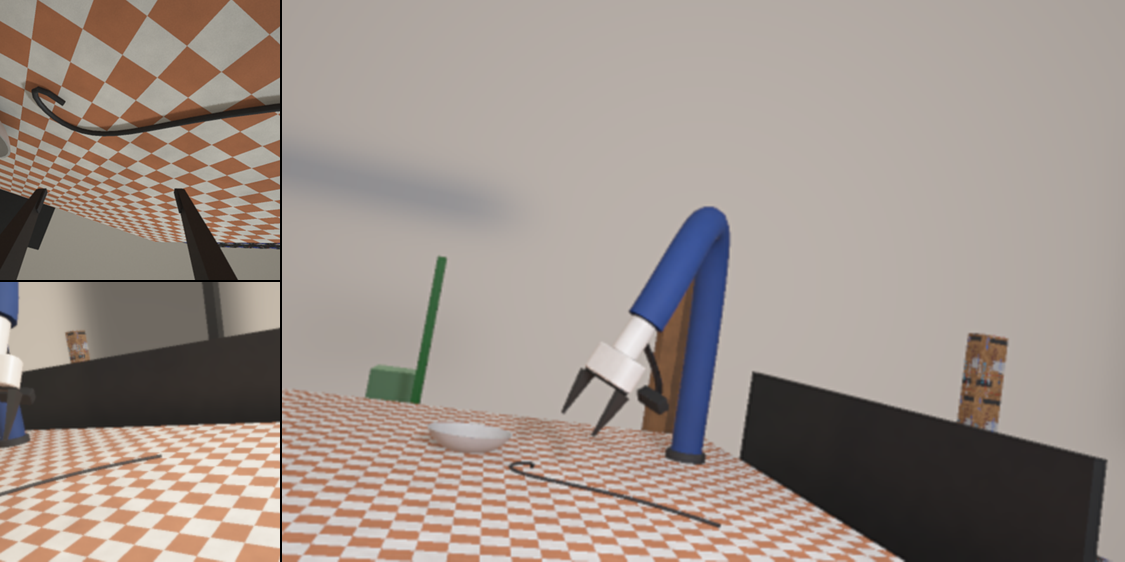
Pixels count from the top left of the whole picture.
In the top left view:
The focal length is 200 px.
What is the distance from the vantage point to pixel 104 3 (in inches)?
4.94

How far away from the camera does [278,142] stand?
0.206 metres

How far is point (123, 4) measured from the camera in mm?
125

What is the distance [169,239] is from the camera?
72.7 cm

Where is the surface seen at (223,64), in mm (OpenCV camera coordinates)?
(58, -54, 148)

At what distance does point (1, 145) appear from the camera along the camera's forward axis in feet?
0.914

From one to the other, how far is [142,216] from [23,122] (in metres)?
0.407

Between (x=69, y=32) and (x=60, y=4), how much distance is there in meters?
0.018

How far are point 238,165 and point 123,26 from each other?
0.676ft

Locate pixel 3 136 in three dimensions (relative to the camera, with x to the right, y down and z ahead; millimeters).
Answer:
(-165, -4, 227)

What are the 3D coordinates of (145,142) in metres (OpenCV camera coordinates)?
(0.006, 0.003, 0.245)

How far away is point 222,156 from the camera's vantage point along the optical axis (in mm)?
243

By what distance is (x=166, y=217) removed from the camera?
500mm

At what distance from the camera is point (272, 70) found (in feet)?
0.483

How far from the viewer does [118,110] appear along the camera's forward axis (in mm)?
206

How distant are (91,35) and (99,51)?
0.043 feet
